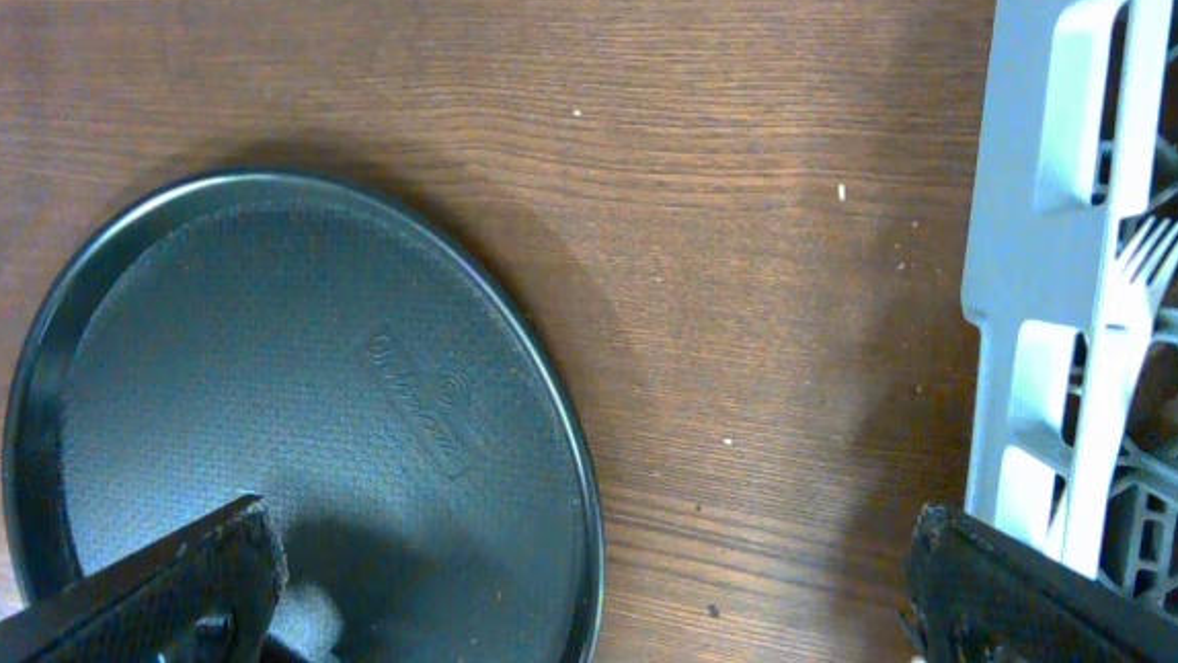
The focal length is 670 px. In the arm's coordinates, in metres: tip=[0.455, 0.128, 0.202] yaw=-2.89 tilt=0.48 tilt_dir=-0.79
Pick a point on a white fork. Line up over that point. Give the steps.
White fork: at (1148, 259)
Going straight down, the gripper lands at: (714, 364)
Offset right in the picture: about 0.156 m
Offset up in the picture: about 0.047 m
Picture right, in the arm's axes = (cos(yaw), sin(yaw)) = (cos(-2.89), sin(-2.89)) = (-0.969, -0.249)
Picture up, in the arm's axes = (-sin(yaw), cos(yaw)) = (0.249, -0.969)
Move = offset right * picture right + offset up * picture up = 0.156 * (-0.969, -0.249) + 0.047 * (0.249, -0.969) = (-0.139, -0.084) m
Goal = tip + move = (0.455, 0.128) + (-0.139, -0.084) = (0.316, 0.044) m
Length of the move = sqrt((-0.139)^2 + (-0.084)^2) = 0.162 m
Lined up before moving (within 0.02 m)? 0.162 >= 0.02, so no
